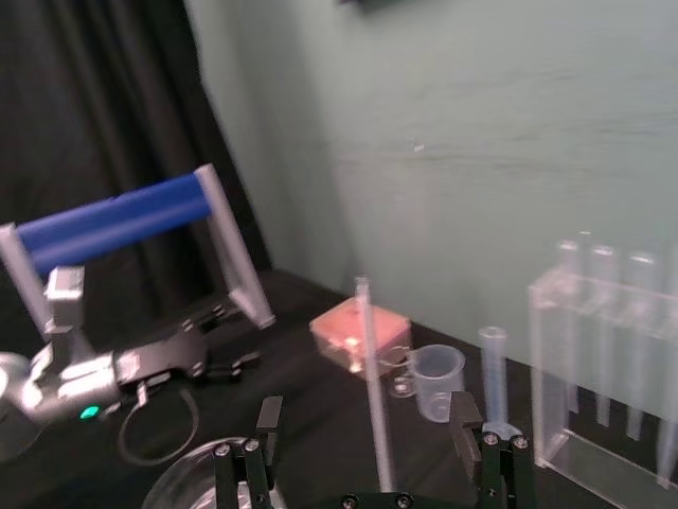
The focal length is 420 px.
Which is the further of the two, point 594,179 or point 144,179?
point 144,179

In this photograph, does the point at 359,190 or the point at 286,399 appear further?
the point at 359,190

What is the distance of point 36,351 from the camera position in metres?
1.231

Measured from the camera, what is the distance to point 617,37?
0.513m

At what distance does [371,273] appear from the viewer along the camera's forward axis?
1166 mm

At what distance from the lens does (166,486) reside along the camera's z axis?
1.023 feet

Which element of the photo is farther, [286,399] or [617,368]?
[617,368]

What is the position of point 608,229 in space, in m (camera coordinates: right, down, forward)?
(0.396, -0.047, 0.617)

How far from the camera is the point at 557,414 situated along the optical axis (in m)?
0.375

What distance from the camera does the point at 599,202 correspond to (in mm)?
611

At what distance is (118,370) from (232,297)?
1.254ft

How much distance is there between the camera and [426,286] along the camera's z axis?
39.55 inches

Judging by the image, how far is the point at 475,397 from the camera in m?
0.475

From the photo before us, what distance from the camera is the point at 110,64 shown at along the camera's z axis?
0.980m

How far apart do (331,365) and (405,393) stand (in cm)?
12.5

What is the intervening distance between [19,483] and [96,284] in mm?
755

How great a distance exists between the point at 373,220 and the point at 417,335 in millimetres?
500

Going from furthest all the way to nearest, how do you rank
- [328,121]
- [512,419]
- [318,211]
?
1. [318,211]
2. [328,121]
3. [512,419]

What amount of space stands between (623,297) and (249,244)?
89.7cm

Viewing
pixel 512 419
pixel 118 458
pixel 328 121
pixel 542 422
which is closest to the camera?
pixel 542 422

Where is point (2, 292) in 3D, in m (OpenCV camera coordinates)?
(-0.953, 0.086, 1.157)

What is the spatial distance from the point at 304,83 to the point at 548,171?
0.642 meters

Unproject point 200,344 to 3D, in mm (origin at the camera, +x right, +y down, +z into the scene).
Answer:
(-165, 96, 481)
